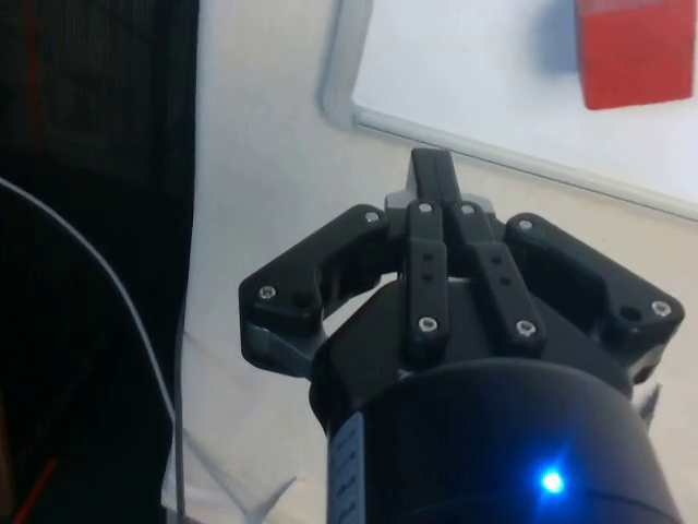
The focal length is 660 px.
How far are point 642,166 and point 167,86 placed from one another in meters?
1.11

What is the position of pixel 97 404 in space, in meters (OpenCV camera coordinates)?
(-0.382, 0.197, 1.008)

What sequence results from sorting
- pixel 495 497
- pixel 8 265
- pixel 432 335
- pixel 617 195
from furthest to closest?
pixel 8 265, pixel 617 195, pixel 432 335, pixel 495 497

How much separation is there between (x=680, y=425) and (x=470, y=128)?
0.31 metres

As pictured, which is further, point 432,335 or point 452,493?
point 432,335

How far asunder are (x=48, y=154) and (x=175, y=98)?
350 millimetres

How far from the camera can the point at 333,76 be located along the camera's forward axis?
40.1cm

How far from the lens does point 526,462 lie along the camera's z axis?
0.344ft

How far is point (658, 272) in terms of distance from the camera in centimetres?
45.1

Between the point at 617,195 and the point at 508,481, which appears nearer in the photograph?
the point at 508,481

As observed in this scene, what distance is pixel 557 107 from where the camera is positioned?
0.39 meters

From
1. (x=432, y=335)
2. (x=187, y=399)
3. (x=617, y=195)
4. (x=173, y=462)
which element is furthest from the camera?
(x=173, y=462)

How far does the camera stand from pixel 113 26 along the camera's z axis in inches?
49.78

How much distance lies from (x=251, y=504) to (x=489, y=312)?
1.995ft

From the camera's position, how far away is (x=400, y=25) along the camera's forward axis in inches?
14.74

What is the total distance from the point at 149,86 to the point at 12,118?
33.7cm

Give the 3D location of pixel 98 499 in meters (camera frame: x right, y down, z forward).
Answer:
(-0.342, 0.305, 0.906)

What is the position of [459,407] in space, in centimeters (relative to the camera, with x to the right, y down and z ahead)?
(1.9, 2.3, 11.5)

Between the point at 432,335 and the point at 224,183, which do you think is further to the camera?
the point at 224,183

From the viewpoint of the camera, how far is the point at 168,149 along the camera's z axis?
1410mm

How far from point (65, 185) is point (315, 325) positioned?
1505 mm

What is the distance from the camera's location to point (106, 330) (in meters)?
1.15

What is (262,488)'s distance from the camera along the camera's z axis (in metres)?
0.67
